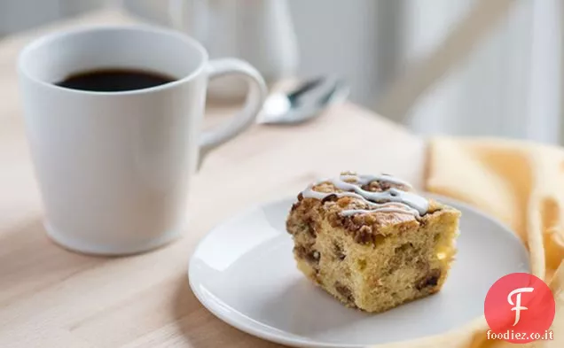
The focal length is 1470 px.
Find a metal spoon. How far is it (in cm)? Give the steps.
Location: (303, 102)
Opposite edges: (257, 119), (347, 85)
Size in pixels = √((347 - 257)² + (119 - 85)²) = 96 px
Real size ≈ 5.2 cm
Depth = focal length × real size / size in pixels = 1470 × 5.2 / 96 = 79.6 cm
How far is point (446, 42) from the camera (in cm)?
95.6
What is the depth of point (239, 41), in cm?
80.2
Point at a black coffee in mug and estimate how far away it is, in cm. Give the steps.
Location: (114, 80)
Opposite edges: (55, 83), (176, 79)
Size in pixels = √((176 - 55)² + (83 - 79)²) = 121 px
Real size ≈ 5.5 cm
Depth = focal length × real size / size in pixels = 1470 × 5.5 / 121 = 66.8 cm
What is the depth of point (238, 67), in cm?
68.2
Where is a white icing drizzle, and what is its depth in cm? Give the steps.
Location: (372, 197)
Opposite edges: (308, 186), (428, 204)
Size in pixels = √((428 - 308)² + (204 - 186)²) = 121 px
Real size ≈ 5.1 cm
Depth = focal length × real size / size in pixels = 1470 × 5.1 / 121 = 62.0 cm
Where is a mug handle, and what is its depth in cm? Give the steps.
Location: (242, 114)
Opposite edges: (199, 167), (247, 63)
Size in pixels = √((247 - 199)² + (167 - 63)²) = 115 px
Real size ≈ 5.4 cm
Depth = focal length × real size / size in pixels = 1470 × 5.4 / 115 = 69.0 cm
